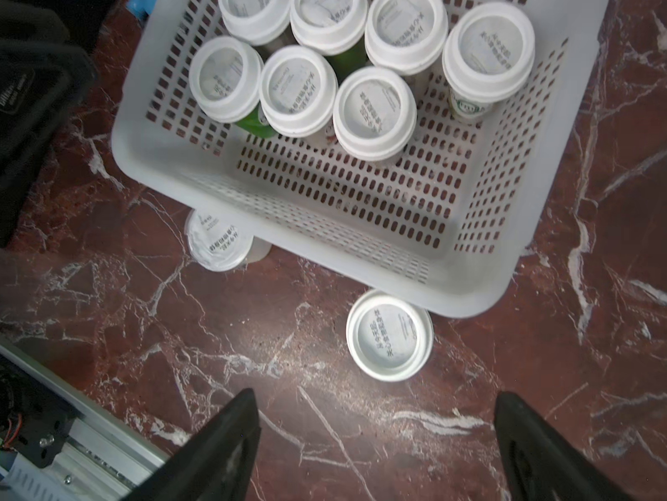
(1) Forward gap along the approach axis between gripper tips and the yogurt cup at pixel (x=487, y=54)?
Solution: 0.208 meters
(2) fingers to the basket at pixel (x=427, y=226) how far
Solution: 0.223 meters
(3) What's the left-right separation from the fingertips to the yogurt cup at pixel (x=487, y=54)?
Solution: 0.090 meters right
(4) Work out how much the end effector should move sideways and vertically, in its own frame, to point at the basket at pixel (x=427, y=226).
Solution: 0.054 meters right, 0.029 meters down
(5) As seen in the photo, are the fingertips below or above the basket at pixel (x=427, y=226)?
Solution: below
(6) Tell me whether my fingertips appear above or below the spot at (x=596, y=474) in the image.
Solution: above
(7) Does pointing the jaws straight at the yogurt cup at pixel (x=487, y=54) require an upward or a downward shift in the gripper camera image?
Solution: up
